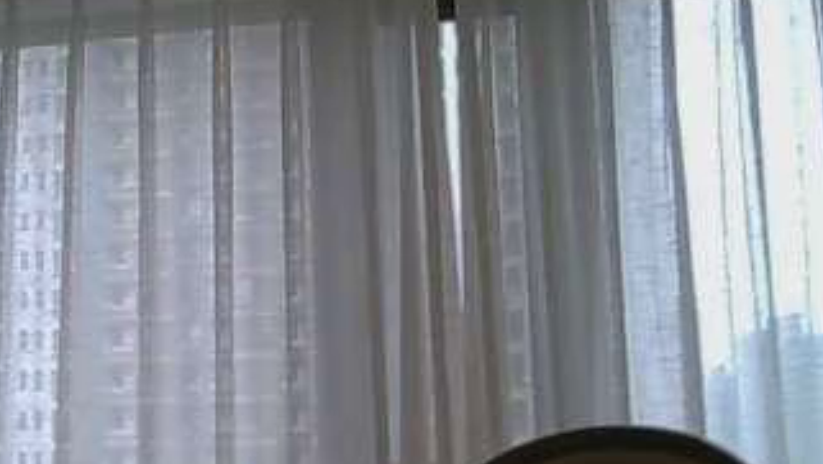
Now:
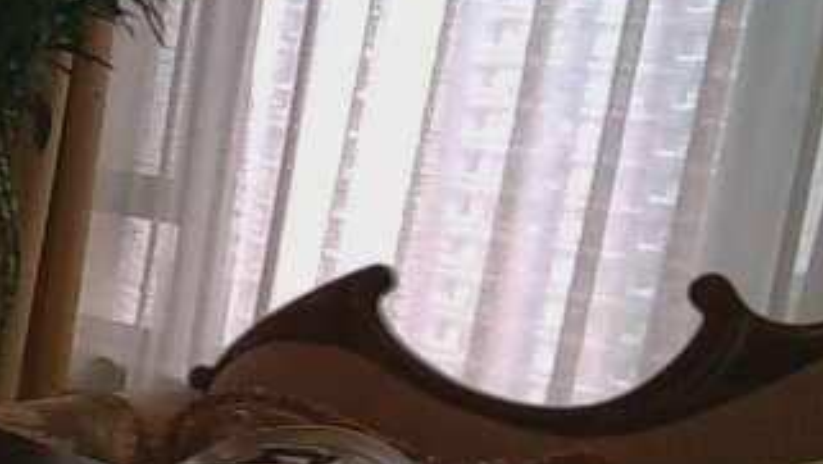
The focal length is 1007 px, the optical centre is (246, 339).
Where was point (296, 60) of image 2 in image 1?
out of view
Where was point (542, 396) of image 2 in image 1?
out of view
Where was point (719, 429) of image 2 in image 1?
out of view
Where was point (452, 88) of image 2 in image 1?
[80, 349]
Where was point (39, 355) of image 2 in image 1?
out of view
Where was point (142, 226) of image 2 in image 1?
out of view
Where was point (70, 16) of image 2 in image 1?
out of view
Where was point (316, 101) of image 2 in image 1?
out of view
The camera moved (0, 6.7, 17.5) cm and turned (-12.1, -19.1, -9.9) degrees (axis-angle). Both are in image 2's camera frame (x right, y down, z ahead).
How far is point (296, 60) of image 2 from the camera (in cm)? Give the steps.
In image 1: out of view, so can't triangulate
Depth by eye ≈ 247.6 cm
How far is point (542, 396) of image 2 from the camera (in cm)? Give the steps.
In image 1: out of view, so can't triangulate
Depth by eye ≈ 219.6 cm
